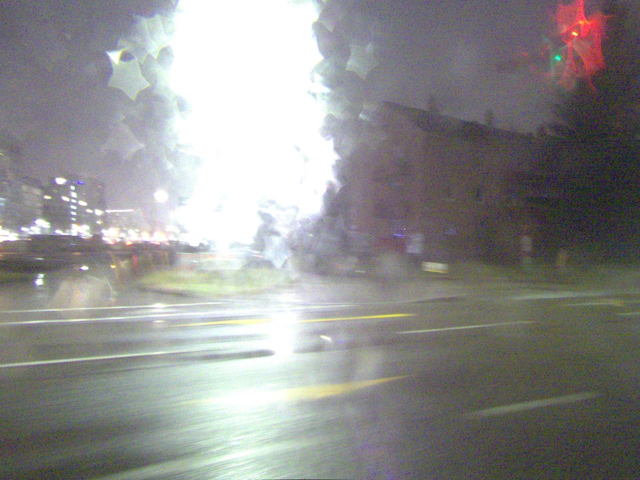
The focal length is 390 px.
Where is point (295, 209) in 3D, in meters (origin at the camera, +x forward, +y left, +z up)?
(29.83, 1.86, 2.25)

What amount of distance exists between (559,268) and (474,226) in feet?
43.5

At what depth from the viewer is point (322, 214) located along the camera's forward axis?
59762 millimetres

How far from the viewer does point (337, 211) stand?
2220 inches

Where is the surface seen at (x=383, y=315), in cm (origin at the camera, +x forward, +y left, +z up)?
(843, -134, -154)

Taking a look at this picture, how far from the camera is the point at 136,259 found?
107 ft

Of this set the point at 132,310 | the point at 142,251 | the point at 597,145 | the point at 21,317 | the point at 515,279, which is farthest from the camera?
the point at 142,251

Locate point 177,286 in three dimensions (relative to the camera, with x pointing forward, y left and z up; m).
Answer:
(12.24, 4.50, -1.40)

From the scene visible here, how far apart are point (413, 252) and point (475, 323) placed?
22.4 m

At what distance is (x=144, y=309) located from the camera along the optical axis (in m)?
9.13

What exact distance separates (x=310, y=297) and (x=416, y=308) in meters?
3.01

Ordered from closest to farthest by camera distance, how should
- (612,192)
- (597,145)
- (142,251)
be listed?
(612,192)
(597,145)
(142,251)

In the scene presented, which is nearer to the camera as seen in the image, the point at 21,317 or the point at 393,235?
the point at 21,317

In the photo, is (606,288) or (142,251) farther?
(142,251)

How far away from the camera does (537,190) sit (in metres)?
36.3

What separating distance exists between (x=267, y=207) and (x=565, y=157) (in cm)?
2752

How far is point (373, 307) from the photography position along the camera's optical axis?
937 centimetres

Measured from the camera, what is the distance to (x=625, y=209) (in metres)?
26.4

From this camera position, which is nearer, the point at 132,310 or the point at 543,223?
the point at 132,310

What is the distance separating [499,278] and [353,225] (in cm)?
1958

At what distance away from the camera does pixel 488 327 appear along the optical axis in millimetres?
7533

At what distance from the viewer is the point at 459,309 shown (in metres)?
9.27

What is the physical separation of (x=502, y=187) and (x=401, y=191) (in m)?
9.69
